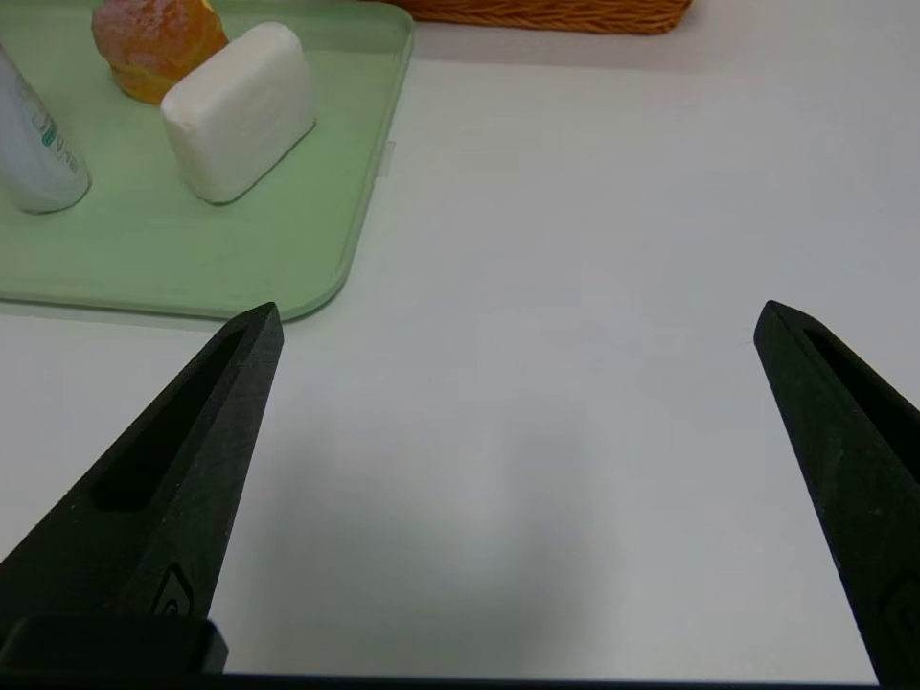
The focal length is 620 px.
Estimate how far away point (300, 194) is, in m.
0.340
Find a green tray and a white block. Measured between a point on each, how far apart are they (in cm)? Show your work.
Green tray: at (149, 250), depth ≈ 32.0 cm
White block: at (239, 108), depth ≈ 30.6 cm
Gap in the image plane ≈ 8.5 cm
Depth gap = 32.0 - 30.6 = 1.4 cm
Distance = √(gap in the image plane² + depth gap²) = √(8.5² + 1.4²) = 8.6 cm
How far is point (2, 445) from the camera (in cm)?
26.3
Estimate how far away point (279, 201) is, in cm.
33.7
